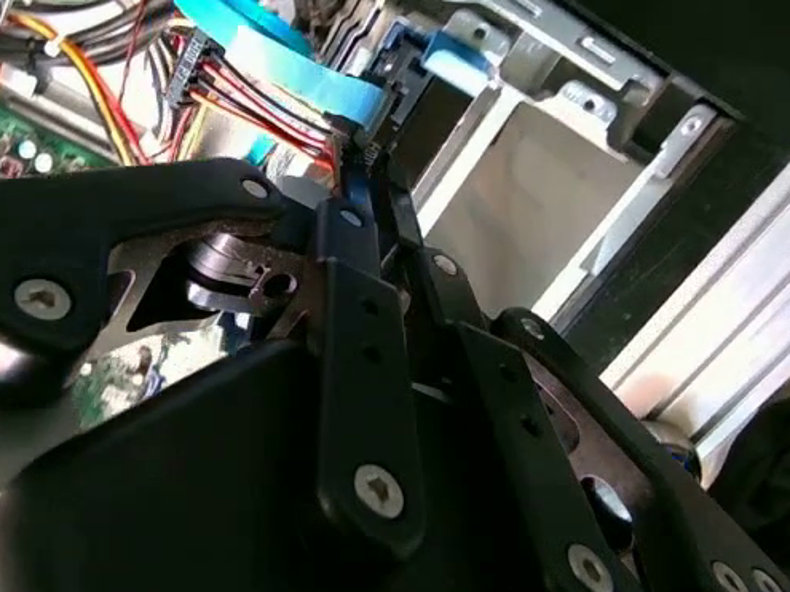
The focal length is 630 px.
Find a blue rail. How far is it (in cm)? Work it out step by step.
Pixel: (449, 55)
Opposite edges: (428, 46), (493, 84)
Apparent size = √((493 − 428)² + (84 − 46)²) = 75 px
Actual size ≈ 1.9 cm
Depth = focal length × actual size / apparent size = 630 × 1.9 / 75 = 16.0 cm
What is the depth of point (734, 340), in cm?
38.9
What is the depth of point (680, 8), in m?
0.141
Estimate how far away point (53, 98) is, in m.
0.311
